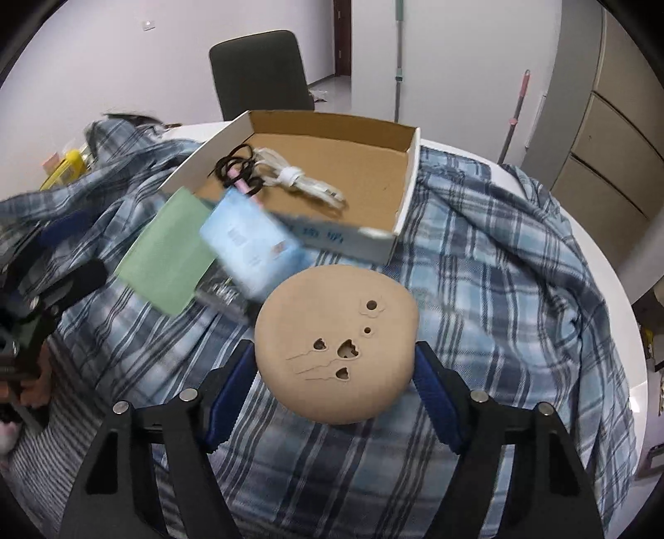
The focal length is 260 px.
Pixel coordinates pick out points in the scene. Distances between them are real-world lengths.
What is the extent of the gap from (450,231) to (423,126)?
1.19 m

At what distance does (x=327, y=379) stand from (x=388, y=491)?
3.66 inches

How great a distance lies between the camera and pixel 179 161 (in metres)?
0.27

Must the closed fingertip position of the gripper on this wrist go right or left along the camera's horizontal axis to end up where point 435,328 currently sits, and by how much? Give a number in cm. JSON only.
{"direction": "right", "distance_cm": 7.1}

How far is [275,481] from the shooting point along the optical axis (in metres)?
0.12

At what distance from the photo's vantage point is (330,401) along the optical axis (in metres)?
0.10

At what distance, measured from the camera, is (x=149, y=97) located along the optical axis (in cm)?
106.3

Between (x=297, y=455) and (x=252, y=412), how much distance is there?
4.0cm

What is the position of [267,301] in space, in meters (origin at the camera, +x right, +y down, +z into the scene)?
(-0.032, 0.012, 0.127)

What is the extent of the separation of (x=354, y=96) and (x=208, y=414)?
4.784 feet

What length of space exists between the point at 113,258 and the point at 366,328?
0.28 m

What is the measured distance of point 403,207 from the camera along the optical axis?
0.591 feet

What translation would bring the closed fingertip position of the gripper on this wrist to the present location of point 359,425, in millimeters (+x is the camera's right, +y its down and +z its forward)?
(17, 55, 8)

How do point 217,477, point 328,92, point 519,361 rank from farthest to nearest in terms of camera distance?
point 328,92, point 519,361, point 217,477

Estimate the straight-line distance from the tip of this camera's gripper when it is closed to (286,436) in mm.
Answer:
67

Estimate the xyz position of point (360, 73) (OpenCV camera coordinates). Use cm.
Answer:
(15.0, -103.0, 97.8)

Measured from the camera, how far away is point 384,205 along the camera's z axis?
0.781ft

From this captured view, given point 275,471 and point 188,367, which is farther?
point 188,367

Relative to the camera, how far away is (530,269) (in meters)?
0.19

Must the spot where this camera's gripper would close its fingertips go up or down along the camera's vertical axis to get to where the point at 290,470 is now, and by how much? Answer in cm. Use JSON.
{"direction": "down", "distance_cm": 8.0}

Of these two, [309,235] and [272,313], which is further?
[309,235]

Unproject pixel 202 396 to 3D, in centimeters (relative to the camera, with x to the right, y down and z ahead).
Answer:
(-4.5, 4.2, 7.4)

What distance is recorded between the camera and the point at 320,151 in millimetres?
290

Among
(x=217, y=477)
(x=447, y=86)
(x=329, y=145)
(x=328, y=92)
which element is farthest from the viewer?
(x=328, y=92)

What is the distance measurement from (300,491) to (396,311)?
0.407 feet

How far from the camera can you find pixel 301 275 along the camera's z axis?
0.436 feet

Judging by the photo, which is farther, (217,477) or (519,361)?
(519,361)
